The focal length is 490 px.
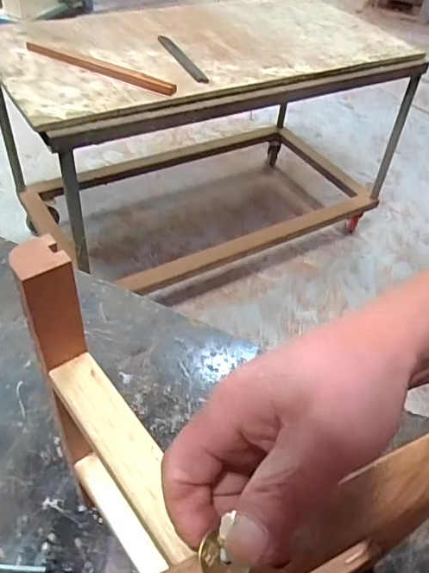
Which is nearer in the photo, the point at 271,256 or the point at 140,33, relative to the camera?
the point at 140,33

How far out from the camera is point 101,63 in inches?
45.72

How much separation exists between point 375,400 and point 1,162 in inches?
81.54

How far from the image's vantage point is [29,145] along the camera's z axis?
1976 mm

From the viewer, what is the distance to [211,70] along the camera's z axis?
3.851 feet

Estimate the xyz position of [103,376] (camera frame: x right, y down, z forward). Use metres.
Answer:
(-0.075, 0.061, 0.334)

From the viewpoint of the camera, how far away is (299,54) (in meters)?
1.31

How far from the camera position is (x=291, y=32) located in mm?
1422

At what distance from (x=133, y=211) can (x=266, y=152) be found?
616 mm

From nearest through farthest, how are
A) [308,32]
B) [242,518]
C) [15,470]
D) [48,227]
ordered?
[242,518] < [15,470] < [308,32] < [48,227]

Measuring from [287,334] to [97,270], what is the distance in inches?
26.26

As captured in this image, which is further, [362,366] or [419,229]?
[419,229]

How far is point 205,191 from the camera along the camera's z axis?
2.00 meters

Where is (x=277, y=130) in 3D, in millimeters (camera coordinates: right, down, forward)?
(264, -655, 2002)

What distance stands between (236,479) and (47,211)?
1.55 meters

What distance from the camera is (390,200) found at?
6.577ft

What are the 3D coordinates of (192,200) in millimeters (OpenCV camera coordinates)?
(-90, -345, 1950)

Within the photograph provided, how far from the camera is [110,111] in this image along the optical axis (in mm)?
1018

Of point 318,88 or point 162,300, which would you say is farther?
point 162,300

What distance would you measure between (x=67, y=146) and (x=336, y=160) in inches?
55.85

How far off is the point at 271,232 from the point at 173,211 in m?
0.47

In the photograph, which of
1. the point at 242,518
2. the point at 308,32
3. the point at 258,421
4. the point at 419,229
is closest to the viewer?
the point at 242,518

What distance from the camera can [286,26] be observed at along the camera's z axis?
145.6 centimetres
